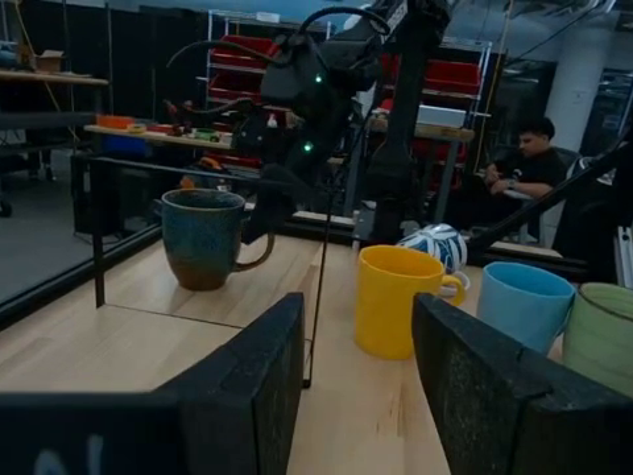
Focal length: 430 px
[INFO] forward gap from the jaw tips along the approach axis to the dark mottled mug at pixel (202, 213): 0.370 metres
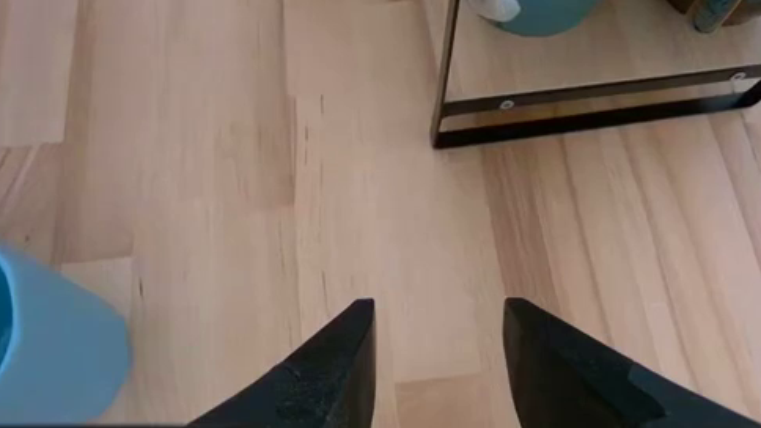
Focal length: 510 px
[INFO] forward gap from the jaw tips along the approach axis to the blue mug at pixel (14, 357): 0.054 metres
